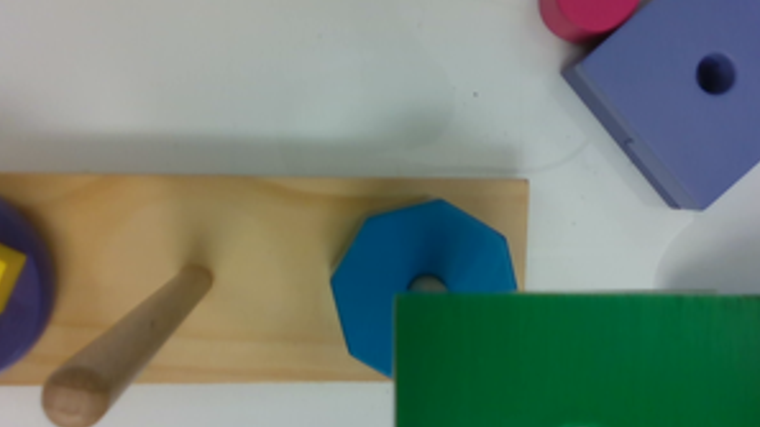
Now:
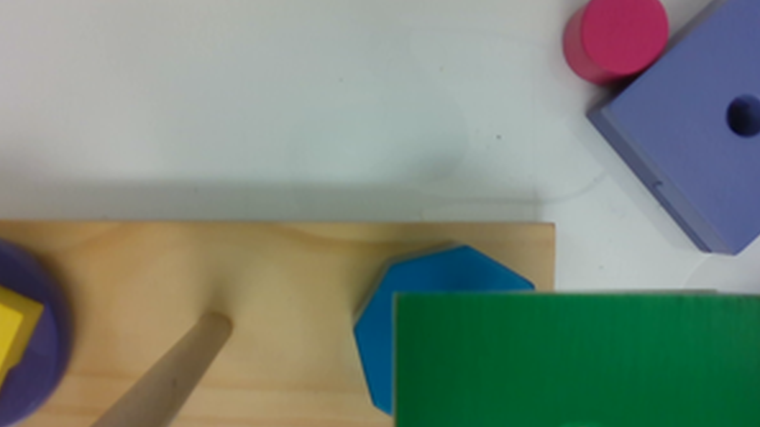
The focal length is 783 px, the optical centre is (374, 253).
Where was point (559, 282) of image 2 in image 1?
[531, 236]
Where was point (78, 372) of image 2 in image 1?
[61, 322]
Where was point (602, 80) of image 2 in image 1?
[577, 38]
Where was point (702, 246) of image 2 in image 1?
[671, 203]
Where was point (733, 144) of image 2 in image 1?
[702, 102]
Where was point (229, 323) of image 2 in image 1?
[209, 276]
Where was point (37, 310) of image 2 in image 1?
[20, 260]
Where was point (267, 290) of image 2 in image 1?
[247, 243]
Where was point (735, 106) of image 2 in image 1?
[705, 64]
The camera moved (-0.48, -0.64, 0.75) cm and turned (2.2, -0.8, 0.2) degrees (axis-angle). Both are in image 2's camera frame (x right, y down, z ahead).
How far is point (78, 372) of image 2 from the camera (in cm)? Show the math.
Match in image 1: (61, 322)
Lens distortion: small
With the camera's turn undone = (61, 322) rotated by (-2.2, 0.8, -0.2) degrees = (73, 353)
Shift in y = 353 - 372 = -19 px
Pixels from centre = 353 - 253 = 100 px
Depth = (focal length * move down - pixels from centre * move ahead) / shift = (783 * (-0.64) - 100 * 0.75) / (-19) = (-501.12 - 75) / (-19) = -576.12 / (-19) = 30.3 cm
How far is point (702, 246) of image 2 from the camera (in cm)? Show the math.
Match in image 1: (671, 203)
Lens distortion: small
With the camera's turn undone = (671, 203) rotated by (-2.2, 0.8, -0.2) degrees = (683, 232)
Shift in x = 683 - 702 = -19 px
Pixels from centre = 683 - 374 = 309 px
Depth = (focal length * move right - pixels from centre * move ahead) / shift = (783 * (-0.48) - 309 * 0.75) / (-19) = (-375.84 - 231.75) / (-19) = -607.59 / (-19) = 32.0 cm
